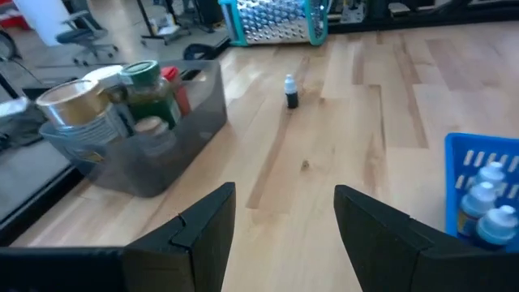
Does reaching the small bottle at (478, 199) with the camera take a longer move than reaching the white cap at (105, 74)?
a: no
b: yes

a

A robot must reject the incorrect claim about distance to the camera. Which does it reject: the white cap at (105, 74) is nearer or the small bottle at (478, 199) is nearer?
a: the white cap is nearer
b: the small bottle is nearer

a

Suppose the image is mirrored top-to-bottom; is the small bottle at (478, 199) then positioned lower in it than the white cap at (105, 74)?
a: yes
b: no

b

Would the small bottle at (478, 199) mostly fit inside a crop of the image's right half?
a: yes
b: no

a

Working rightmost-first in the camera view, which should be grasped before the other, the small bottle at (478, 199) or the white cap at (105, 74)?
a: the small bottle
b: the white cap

a

